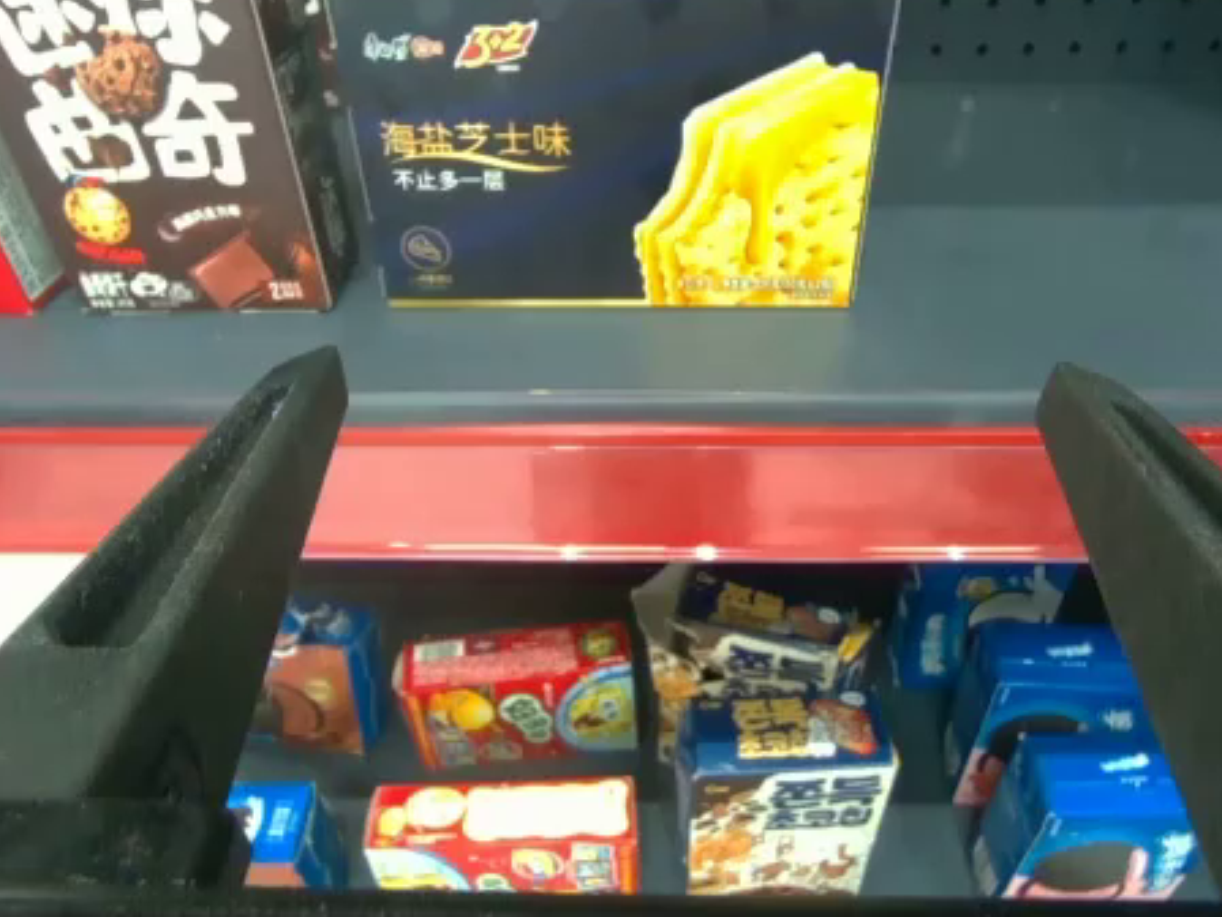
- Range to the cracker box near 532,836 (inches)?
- 19.4 in
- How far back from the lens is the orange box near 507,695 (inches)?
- 22.0 in
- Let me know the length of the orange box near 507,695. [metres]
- 0.147 m
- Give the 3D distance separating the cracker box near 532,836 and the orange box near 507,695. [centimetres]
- 9.2 cm
